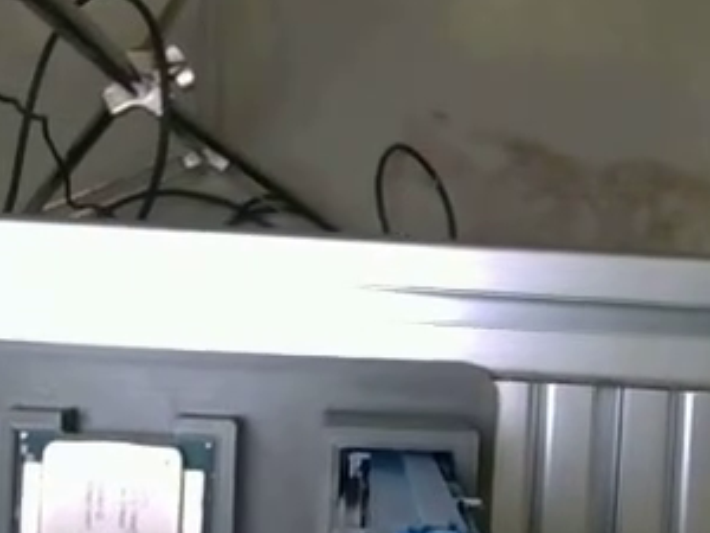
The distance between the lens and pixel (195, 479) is 0.25 metres.
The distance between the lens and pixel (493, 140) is 1.12 metres.
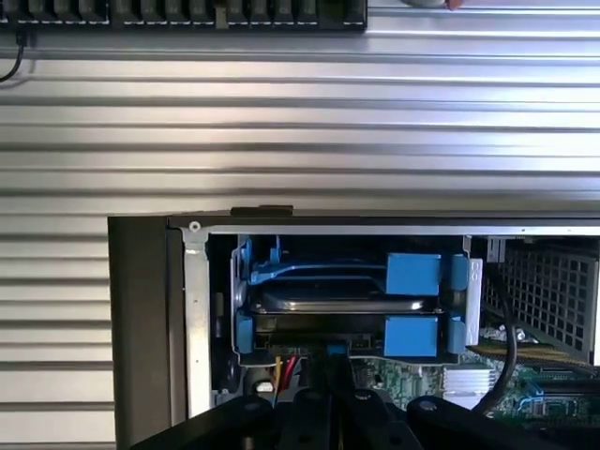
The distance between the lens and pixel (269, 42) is 0.32 metres.
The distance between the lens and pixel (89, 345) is 0.34 metres.
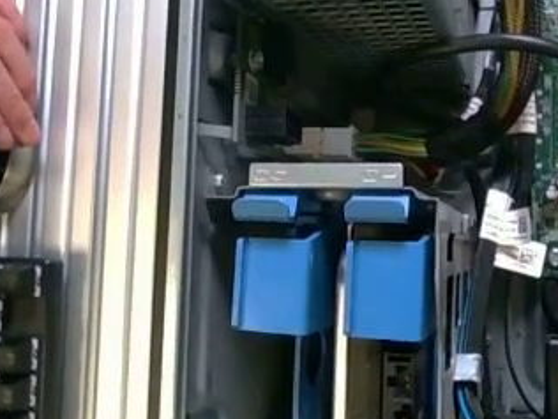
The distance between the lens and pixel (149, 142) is 0.40 metres.
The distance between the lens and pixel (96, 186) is 0.40 metres.
